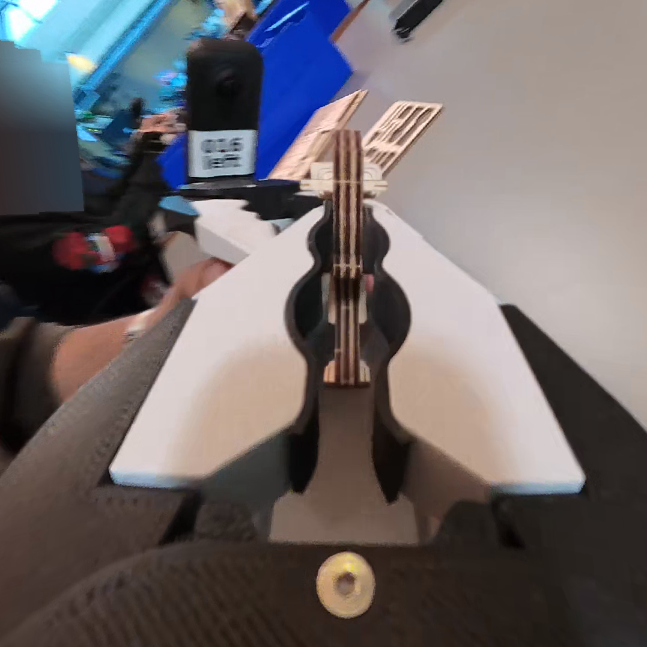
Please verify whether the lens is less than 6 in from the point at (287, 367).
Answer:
Yep
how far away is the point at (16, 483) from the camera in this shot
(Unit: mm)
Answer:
69 mm
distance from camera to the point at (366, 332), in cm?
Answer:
26.3 cm
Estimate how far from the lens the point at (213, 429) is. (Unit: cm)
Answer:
7.4 cm
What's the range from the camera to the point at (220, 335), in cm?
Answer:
8.9 cm
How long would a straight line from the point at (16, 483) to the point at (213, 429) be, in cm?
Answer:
2.5 cm
